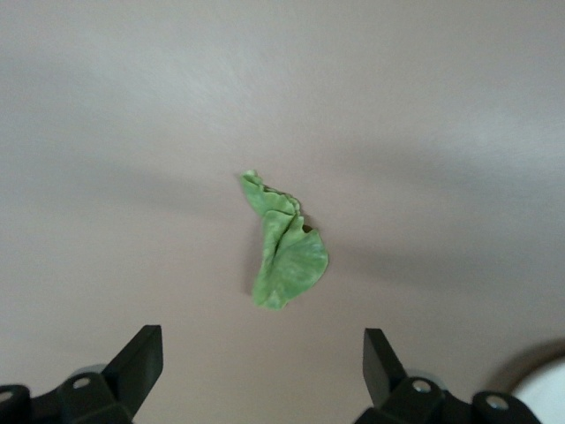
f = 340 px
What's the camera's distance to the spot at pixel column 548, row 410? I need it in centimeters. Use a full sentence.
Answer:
The distance between the lens and the spot at pixel column 548, row 410 is 36.8 centimeters.
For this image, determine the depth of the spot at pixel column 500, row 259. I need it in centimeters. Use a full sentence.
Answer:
Relative to the camera, the spot at pixel column 500, row 259 sits at a depth of 34.0 centimeters.
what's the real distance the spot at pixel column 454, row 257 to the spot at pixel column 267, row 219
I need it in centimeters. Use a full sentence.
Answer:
Measured in 3D, the distance from the spot at pixel column 454, row 257 to the spot at pixel column 267, row 219 is 19.3 centimeters.
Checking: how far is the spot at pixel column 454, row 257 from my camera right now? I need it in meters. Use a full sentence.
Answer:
From the lens, the spot at pixel column 454, row 257 is about 0.344 meters away.
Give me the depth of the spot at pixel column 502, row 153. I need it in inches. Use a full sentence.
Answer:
The spot at pixel column 502, row 153 lies at roughly 12.4 inches from the camera.
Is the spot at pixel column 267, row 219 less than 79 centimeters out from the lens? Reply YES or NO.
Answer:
YES
